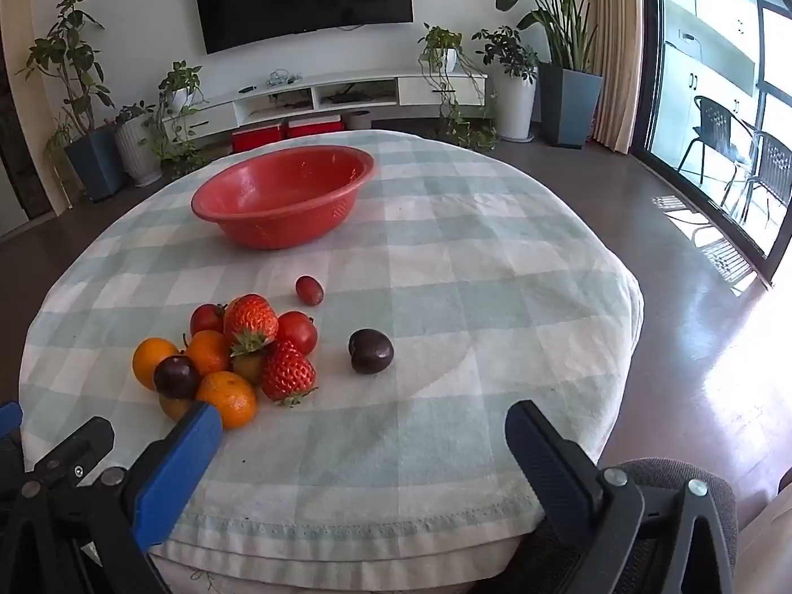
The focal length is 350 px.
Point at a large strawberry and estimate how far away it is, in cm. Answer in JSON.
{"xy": [249, 319], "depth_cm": 19.8}
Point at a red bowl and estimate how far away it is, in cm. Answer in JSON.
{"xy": [277, 199], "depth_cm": 41.1}
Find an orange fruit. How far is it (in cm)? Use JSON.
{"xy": [225, 390], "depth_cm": 18.7}
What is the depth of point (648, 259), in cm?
100.1
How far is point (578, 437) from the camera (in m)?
0.17
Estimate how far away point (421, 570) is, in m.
0.12
